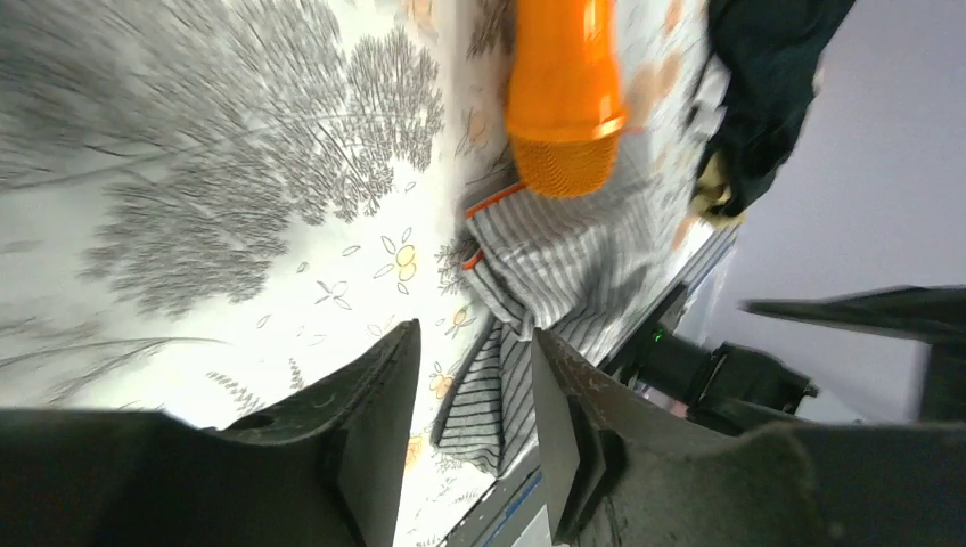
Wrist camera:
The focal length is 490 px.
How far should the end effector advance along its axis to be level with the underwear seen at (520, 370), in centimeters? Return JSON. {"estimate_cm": 4.7}
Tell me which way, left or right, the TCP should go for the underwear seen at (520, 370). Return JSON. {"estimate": "right"}
